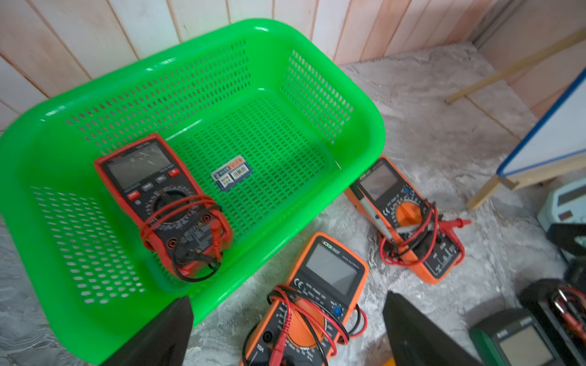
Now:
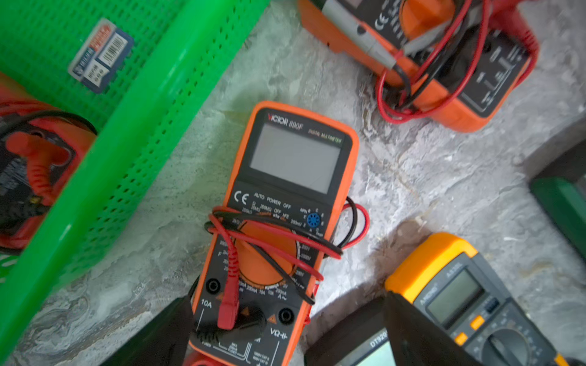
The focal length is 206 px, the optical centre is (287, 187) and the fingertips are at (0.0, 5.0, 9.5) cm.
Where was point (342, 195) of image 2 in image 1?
[355, 300]
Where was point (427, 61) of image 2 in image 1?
[408, 239]
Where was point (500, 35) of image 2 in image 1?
[445, 237]
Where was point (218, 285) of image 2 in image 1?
[271, 337]
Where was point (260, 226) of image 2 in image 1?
[308, 304]
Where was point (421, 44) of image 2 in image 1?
[405, 230]
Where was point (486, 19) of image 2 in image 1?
[436, 229]
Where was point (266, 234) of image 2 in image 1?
[310, 310]
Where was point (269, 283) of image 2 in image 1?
[303, 345]
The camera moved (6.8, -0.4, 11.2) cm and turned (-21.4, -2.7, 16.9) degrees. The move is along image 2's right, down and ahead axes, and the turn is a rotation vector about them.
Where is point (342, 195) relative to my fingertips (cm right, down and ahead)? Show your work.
Same point in image 1: (355, 300)
Lens distortion: small
Without the rotation = (355, 300) rotated by (21.4, 2.7, -16.9) degrees = (375, 193)
Disparity in x = 375 - 342 = 33 px
Pixels from centre = 375 - 287 = 88 px
Depth = (focal length * move right - pixels from centre * move ahead) / disparity = (206 * 6.8 - 88 * 11.2) / 33 = (1400.8 - 985.6) / 33 = 415.2 / 33 = 12.6 cm
Right of the camera = (x - centre x) * depth / focal length = (342 - 287) * 12.6 / 206 = 3.4 cm
Down from the camera = (y - centre y) * depth / focal length = (195 - 187) * 12.6 / 206 = 0.5 cm
Offset = (right, down, depth) - fingertips = (3.4, 0.5, 12.6) - (0.0, 5.0, 9.5) = (3.4, -4.5, 3.1) cm
Would the fingertips close on that exact spot? no
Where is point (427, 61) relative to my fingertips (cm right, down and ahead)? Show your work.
Same point in image 1: (408, 239)
Lens distortion: small, but non-square pixels can throw off triangulation
Depth: about 13.0 cm
Right of the camera: about 8.9 cm
Down from the camera: about -7.5 cm
Offset = (right, down, depth) - fingertips = (8.9, -7.5, 13.0) - (0.0, 5.0, 9.5) = (8.9, -12.5, 3.5) cm
Would the fingertips close on that exact spot? no
